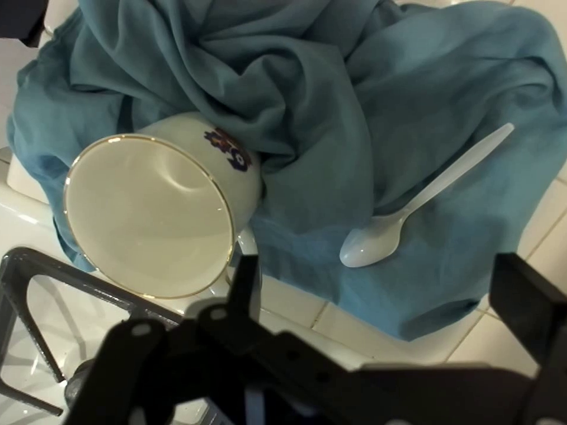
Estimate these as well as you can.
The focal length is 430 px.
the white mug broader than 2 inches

Yep.

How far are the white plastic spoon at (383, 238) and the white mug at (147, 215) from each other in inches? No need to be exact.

6 inches.

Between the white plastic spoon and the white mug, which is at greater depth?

The white plastic spoon.

